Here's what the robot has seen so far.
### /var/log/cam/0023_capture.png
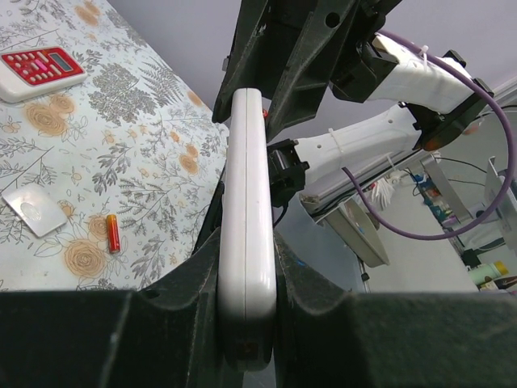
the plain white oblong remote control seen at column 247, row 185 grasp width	16 millimetres.
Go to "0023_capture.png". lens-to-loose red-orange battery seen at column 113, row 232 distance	339 millimetres.
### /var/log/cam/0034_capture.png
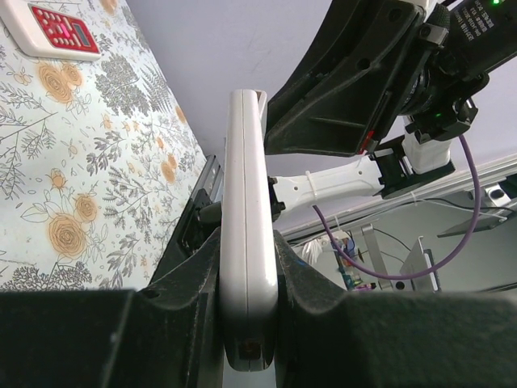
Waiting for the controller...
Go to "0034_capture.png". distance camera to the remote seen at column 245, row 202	106 millimetres.
